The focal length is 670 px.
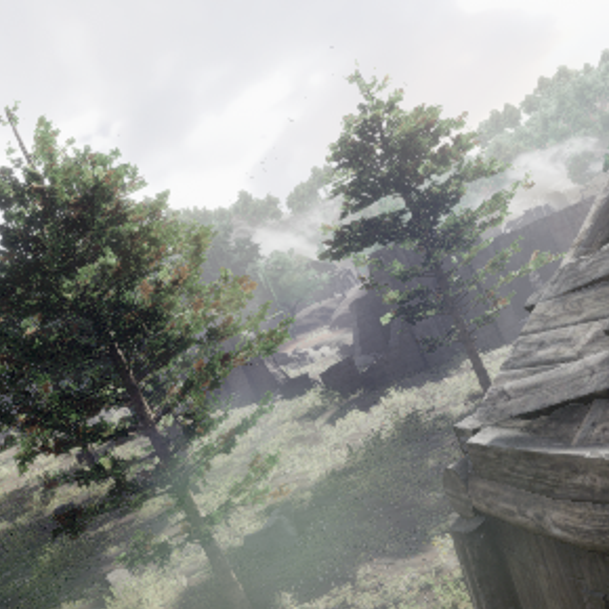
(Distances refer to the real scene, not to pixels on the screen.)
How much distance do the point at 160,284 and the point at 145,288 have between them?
1149 millimetres

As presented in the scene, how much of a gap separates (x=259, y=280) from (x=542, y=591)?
5691 cm

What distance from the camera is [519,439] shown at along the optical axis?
242 inches

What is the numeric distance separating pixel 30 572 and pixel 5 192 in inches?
488

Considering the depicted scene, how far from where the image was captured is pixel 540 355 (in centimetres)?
695

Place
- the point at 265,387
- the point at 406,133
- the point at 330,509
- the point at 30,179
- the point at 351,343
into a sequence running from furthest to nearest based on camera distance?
the point at 351,343, the point at 265,387, the point at 406,133, the point at 330,509, the point at 30,179

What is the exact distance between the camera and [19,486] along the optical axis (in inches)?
1272

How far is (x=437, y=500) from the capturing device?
1507 centimetres

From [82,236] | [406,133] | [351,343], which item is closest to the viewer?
[82,236]

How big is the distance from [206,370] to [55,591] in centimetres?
954

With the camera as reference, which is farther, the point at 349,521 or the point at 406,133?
the point at 406,133

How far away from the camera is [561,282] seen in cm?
752

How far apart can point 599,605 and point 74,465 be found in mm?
30723

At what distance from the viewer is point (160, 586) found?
13597mm

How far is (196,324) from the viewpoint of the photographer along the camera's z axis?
1162 centimetres

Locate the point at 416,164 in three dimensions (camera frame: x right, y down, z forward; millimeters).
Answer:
(3240, -4071, 20897)

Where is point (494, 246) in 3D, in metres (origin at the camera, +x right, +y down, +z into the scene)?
(11.08, -3.22, 41.63)

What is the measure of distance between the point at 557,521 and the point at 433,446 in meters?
13.8

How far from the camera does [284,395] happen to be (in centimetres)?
3491

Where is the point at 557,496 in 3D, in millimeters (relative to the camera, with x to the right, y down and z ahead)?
(2047, 1604, 5610)

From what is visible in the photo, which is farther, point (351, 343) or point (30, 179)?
point (351, 343)

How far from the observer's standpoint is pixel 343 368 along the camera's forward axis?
2990cm
